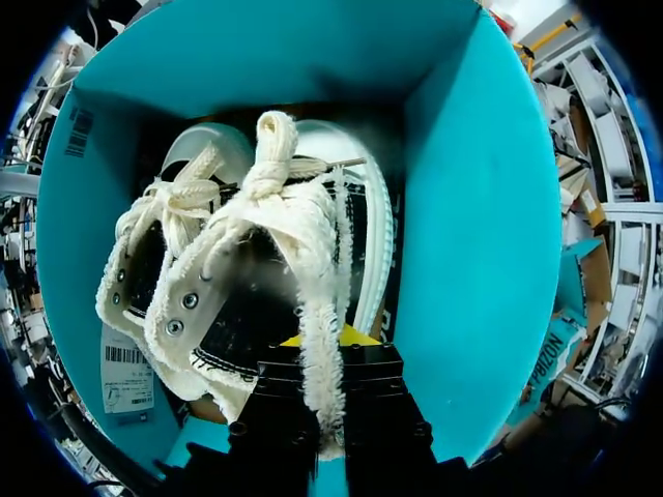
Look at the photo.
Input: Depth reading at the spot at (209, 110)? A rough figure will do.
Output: roughly 162 mm
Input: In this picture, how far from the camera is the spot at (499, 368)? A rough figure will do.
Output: roughly 64 mm
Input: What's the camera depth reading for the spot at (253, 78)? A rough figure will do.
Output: roughly 127 mm
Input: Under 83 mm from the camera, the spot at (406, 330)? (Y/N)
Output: N
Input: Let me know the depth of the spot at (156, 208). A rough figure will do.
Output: roughly 103 mm
